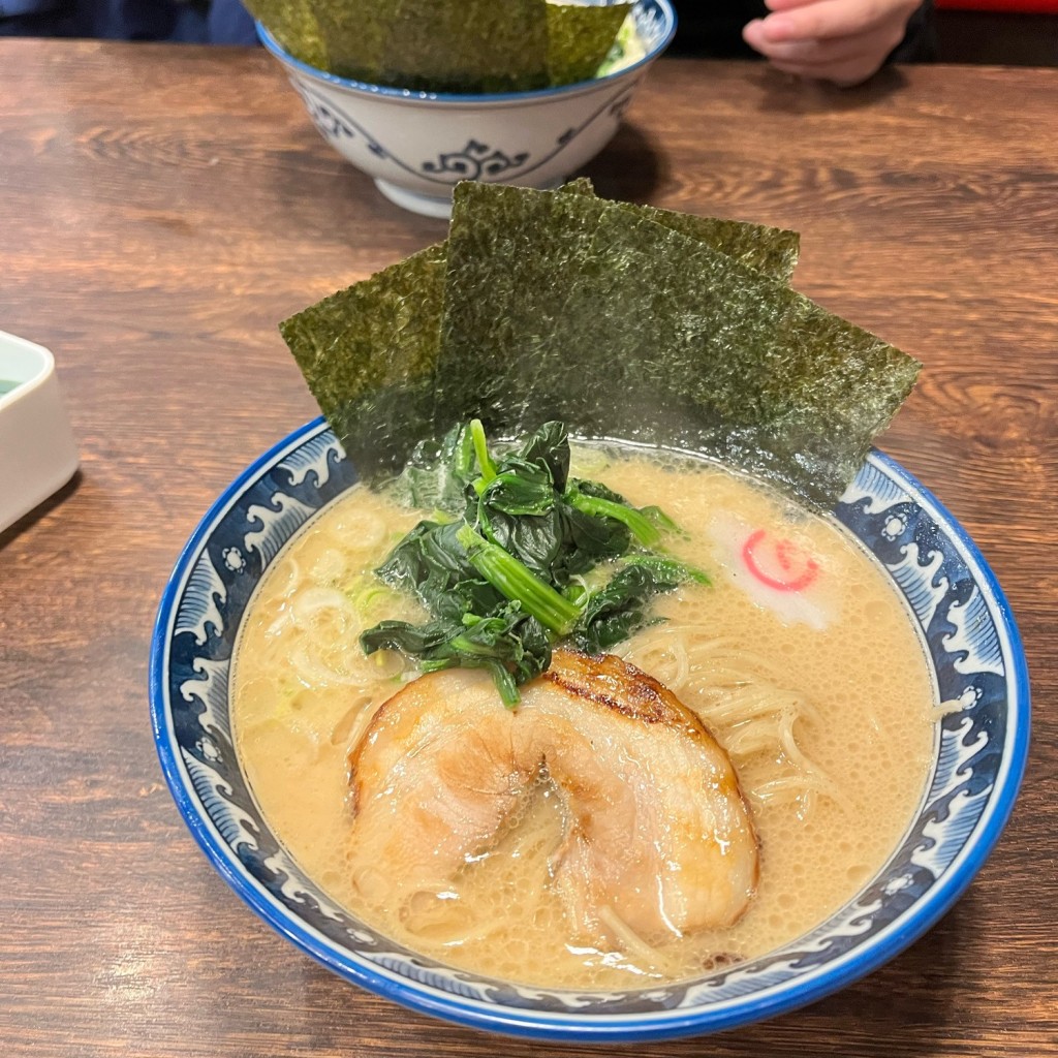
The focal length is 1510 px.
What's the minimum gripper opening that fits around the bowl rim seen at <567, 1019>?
18.5 centimetres.
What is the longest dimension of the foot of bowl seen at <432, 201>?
7.8 centimetres.
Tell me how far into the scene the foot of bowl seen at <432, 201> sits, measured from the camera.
67.2 centimetres.
